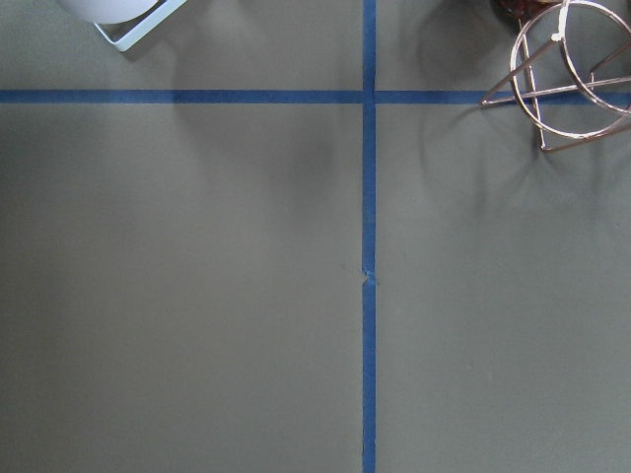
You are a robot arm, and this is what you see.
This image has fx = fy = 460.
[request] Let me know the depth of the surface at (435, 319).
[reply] approx. 35.0 cm
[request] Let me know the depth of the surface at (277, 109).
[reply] approx. 34.5 cm
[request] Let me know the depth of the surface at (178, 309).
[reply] approx. 34.6 cm
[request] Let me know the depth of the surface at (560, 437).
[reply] approx. 35.3 cm
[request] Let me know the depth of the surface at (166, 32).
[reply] approx. 34.2 cm
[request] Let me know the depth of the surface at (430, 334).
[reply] approx. 35.0 cm
